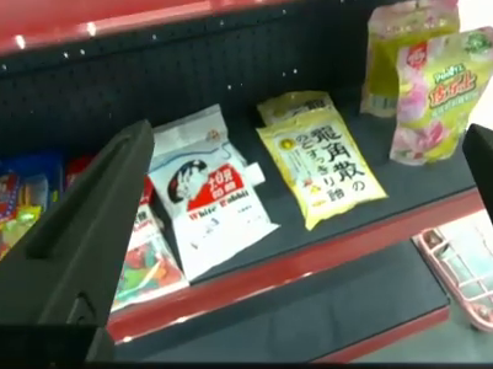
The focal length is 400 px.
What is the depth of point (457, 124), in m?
0.602
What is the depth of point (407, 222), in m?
0.588
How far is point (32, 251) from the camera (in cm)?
7.9
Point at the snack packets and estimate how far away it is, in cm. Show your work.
Location: (320, 166)
Endpoints: (285, 181), (356, 145)
Span in the image = sqrt((356 - 285)**2 + (181 - 145)**2) = 80 px
Real span ~ 12.6 cm
Distance from the camera = focal length * real span / span in the image = 400 * 12.6 / 80 = 63.0 cm
